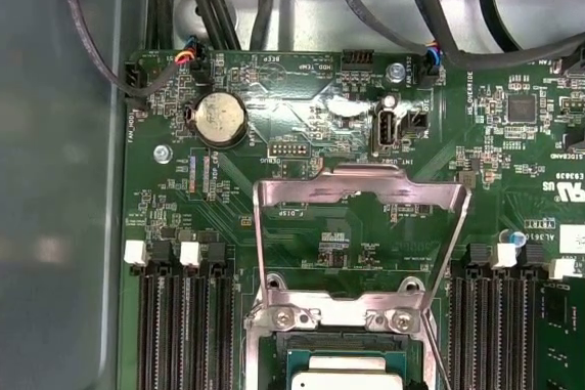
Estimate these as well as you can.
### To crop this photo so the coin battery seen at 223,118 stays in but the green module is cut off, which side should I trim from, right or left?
right

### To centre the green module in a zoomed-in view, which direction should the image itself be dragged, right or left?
left

